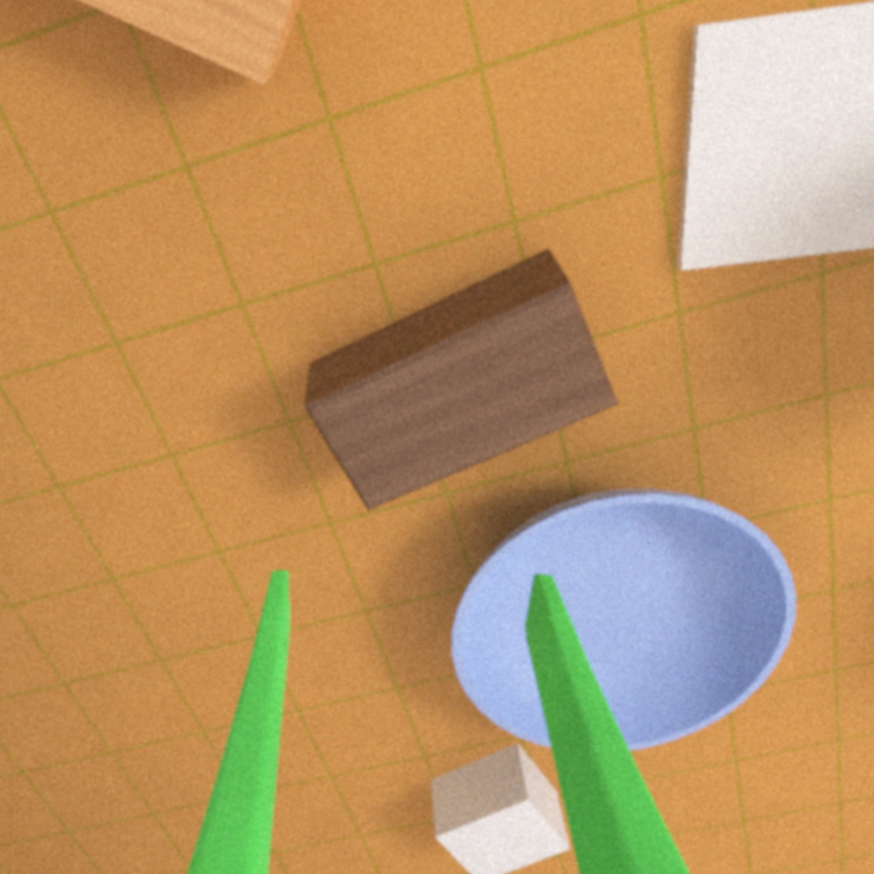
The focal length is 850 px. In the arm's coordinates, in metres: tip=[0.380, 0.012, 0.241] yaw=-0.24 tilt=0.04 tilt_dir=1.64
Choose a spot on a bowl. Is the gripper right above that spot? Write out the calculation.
Bowl: at (634, 611)
Where the gripper would land: (388, 280)
Offset right in the image ≈ 0.096 m
Offset up in the image ≈ -0.122 m
Image right, in the arm's axes = (cos(yaw), sin(yaw)) = (cos(-0.24), sin(-0.24)) = (0.971, -0.238)
Image up, in the arm's axes = (-sin(yaw), cos(yaw)) = (0.238, 0.971)
Move = offset right × image right + offset up × image up = 0.096 × (0.971, -0.238) + (-0.122) × (0.238, 0.971) = (0.064, -0.141) m
Goal = tip + move = (0.380, 0.012) + (0.064, -0.141) = (0.444, -0.129) m
Length of the move = √(0.064² + (-0.141)²) = 0.155 m
Lined up (within 0.02 m)? 0.155 ≥ 0.02, so no
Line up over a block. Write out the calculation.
Block: at (458, 382)
Where the gripper would land: (388, 280)
Offset right in the image ≈ 0.020 m
Offset up in the image ≈ -0.018 m
Image right, in the arm's axes = (cos(yaw), sin(yaw)) = (cos(-0.24), sin(-0.24)) = (0.971, -0.238)
Image up, in the arm's axes = (-sin(yaw), cos(yaw)) = (0.238, 0.971)
Move = offset right × image right + offset up × image up = 0.020 × (0.971, -0.238) + (-0.018) × (0.238, 0.971) = (0.015, -0.022) m
Goal = tip + move = (0.380, 0.012) + (0.015, -0.022) = (0.395, -0.010) m
Length of the move = √(0.015² + (-0.022)²) = 0.027 m
Lined up to begin with (within 0.02 m)? 0.027 ≥ 0.02, so no
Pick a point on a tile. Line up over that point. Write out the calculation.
Tile: at (809, 129)
Where the gripper would land: (388, 280)
Offset right in the image ≈ 0.111 m
Offset up in the image ≈ 0.046 m
Image right, in the arm's axes = (cos(yaw), sin(yaw)) = (cos(-0.24), sin(-0.24)) = (0.971, -0.238)
Image up, in the arm's axes = (-sin(yaw), cos(yaw)) = (0.238, 0.971)
Move = offset right × image right + offset up × image up = 0.111 × (0.971, -0.238) + 0.046 × (0.238, 0.971) = (0.119, 0.018) m
Goal = tip + move = (0.380, 0.012) + (0.119, 0.018) = (0.499, 0.030) m
Length of the move = √(0.119² + 0.018²) = 0.120 m
Lined up to begin with (within 0.02 m)? 0.120 ≥ 0.02, so no
